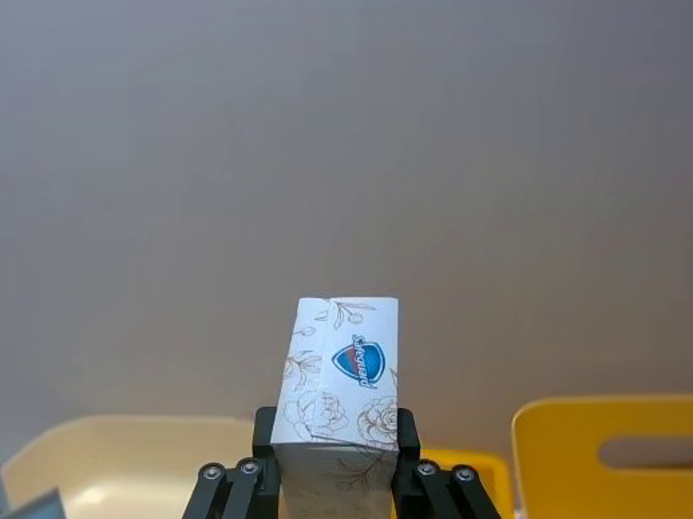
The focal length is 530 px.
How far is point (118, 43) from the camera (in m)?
0.360
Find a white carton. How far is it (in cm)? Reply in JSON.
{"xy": [336, 413], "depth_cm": 15.5}
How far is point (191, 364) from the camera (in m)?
0.464
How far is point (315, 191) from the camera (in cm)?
36.7
